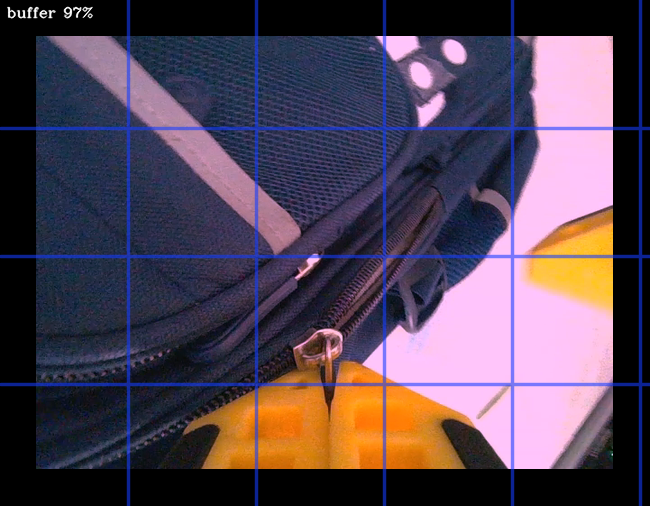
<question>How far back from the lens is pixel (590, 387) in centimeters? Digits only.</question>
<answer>40.3</answer>
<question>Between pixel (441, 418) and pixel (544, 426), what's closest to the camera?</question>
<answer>pixel (441, 418)</answer>
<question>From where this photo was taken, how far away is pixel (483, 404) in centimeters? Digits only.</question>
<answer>30.9</answer>
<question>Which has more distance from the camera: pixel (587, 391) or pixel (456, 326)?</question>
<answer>pixel (587, 391)</answer>
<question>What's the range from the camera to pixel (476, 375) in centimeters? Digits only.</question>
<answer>30.6</answer>
